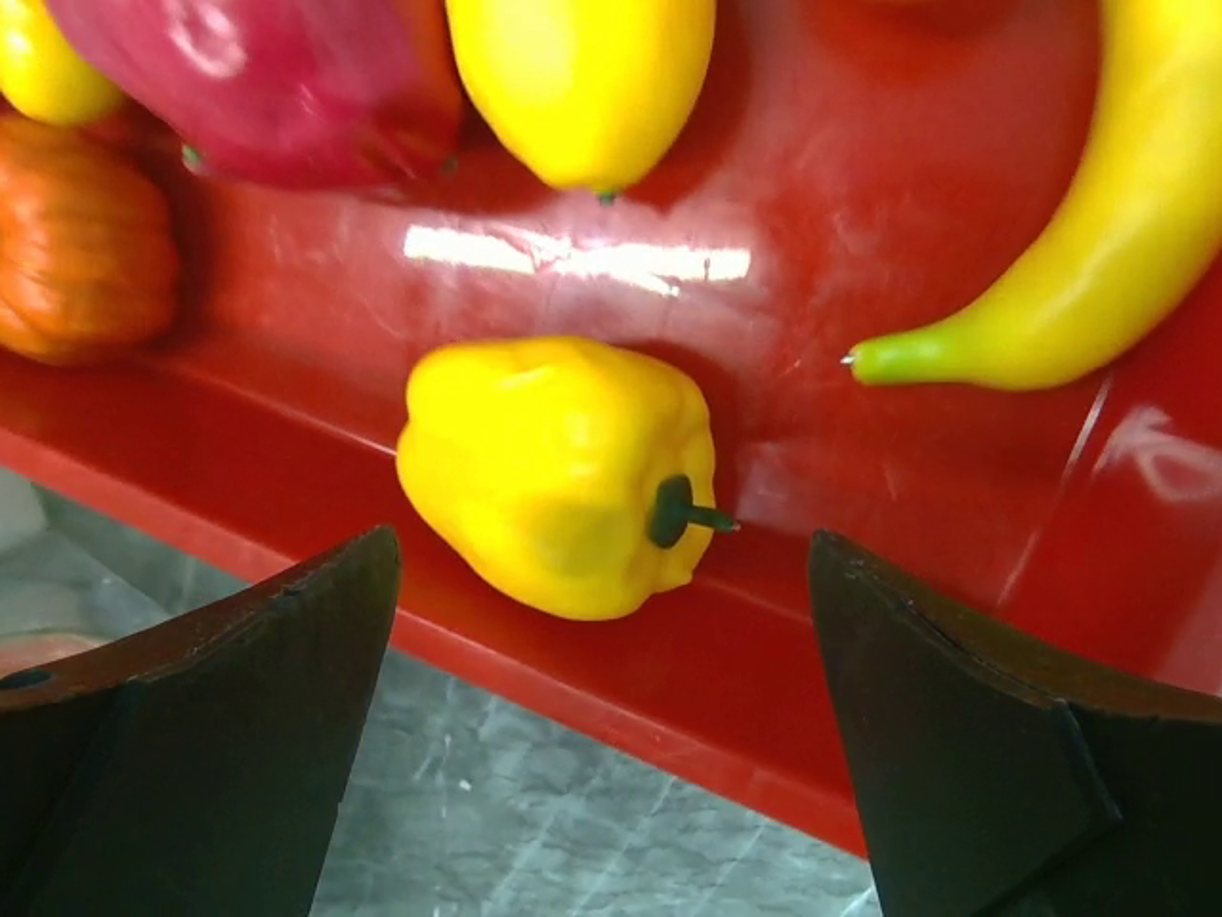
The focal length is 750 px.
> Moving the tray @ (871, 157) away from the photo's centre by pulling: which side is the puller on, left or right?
right
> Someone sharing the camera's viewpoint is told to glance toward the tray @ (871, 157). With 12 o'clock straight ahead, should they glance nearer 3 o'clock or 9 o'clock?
3 o'clock
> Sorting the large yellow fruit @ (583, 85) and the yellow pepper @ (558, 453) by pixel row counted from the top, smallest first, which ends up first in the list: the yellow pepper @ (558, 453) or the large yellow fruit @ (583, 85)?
the large yellow fruit
